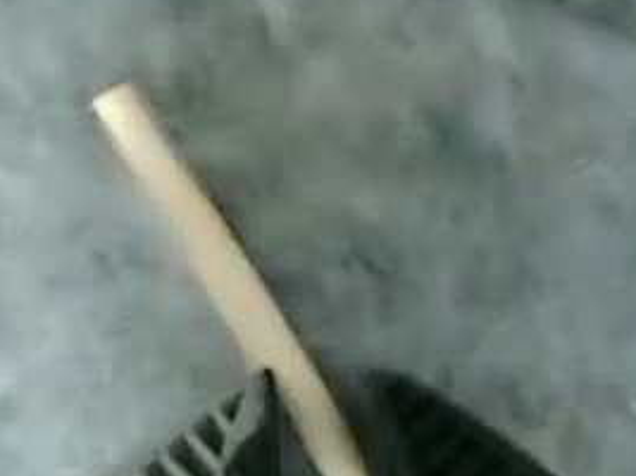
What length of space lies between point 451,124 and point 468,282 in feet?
0.056

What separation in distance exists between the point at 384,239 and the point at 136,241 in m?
0.026

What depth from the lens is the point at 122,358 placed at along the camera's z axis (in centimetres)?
11.8

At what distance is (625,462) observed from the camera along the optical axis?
0.389 feet

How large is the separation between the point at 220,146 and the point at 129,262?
1.6cm

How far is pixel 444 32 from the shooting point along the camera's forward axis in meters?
0.108

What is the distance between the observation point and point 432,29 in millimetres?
108

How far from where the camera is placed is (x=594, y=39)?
108mm

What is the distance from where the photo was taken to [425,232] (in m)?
0.113

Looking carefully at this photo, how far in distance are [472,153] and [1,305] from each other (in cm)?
5.3

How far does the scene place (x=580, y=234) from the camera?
112 millimetres

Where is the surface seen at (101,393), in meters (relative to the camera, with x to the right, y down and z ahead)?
(-0.024, 0.017, 0.119)

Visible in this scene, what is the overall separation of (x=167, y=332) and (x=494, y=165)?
3.9 cm

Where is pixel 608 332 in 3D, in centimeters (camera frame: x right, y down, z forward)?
(3.2, 1.0, 11.5)

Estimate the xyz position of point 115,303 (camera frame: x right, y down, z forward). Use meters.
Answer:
(-0.022, 0.007, 0.117)

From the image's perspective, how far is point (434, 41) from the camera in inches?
4.26

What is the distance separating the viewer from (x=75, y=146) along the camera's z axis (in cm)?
11.3

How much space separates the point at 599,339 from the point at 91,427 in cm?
5.7
